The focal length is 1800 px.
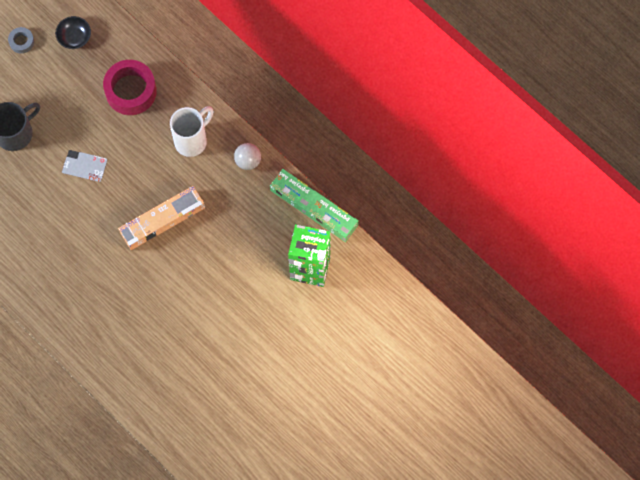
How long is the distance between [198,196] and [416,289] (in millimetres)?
498

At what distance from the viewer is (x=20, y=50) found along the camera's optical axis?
3916mm

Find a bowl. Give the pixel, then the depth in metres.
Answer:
(73, 32), 3.941 metres

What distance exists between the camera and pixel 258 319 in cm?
375.5

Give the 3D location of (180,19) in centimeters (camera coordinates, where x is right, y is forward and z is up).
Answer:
(-35.9, 464.2, 56.8)

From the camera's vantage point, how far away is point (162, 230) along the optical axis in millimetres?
3800

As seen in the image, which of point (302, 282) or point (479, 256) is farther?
point (479, 256)

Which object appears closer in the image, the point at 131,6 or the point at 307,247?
the point at 307,247

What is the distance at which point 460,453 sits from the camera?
3671 millimetres

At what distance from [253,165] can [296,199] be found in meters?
0.12

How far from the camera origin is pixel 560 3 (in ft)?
15.25

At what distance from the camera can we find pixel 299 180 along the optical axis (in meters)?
3.80

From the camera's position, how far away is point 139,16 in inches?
182.87

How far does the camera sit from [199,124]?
3.83 meters

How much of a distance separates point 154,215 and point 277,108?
868 millimetres

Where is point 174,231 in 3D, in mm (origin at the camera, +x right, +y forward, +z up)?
(-308, 3812, 18)

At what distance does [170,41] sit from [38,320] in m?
1.12

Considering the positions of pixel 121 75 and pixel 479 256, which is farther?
pixel 479 256
